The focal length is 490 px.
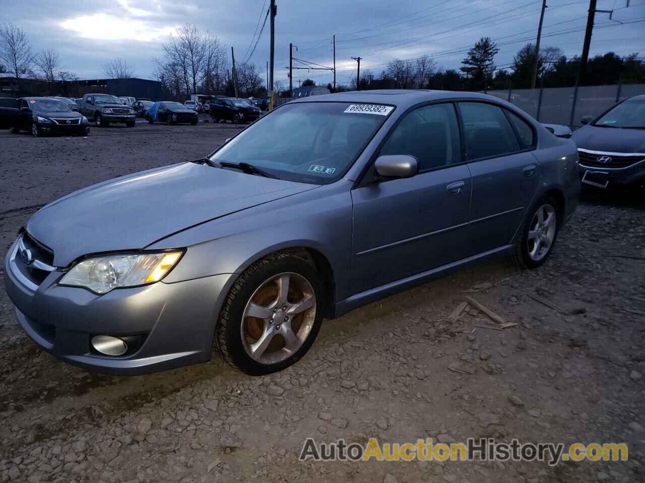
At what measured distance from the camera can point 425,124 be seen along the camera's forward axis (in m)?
3.57

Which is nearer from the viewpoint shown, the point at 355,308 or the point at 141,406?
the point at 141,406

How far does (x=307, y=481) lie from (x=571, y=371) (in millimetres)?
1797

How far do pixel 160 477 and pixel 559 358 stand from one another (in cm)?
244

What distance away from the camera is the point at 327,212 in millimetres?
2912

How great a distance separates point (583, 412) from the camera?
101 inches

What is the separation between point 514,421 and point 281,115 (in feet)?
9.34

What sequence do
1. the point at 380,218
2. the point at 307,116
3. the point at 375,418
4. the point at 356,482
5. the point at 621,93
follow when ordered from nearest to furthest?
the point at 356,482 → the point at 375,418 → the point at 380,218 → the point at 307,116 → the point at 621,93

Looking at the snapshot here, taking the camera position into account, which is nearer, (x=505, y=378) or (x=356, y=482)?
(x=356, y=482)

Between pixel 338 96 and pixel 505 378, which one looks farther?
pixel 338 96

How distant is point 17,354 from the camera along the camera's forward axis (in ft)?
10.1

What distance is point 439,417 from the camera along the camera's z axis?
255 centimetres

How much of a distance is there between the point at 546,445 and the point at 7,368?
303cm

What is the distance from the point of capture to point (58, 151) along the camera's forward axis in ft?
43.4

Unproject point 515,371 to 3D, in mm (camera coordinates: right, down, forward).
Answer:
(1175, 791, 2967)

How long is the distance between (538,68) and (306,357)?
182 feet

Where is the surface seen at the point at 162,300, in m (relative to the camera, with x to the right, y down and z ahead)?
(-0.78, 0.29, 2.37)

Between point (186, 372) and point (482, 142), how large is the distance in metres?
2.83

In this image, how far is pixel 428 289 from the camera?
4.21m

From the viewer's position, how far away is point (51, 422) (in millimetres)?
2471

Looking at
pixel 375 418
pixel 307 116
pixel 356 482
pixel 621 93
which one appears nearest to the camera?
pixel 356 482

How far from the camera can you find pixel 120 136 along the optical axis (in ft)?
63.0

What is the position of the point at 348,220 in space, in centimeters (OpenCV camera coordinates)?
(16, -13, 299)
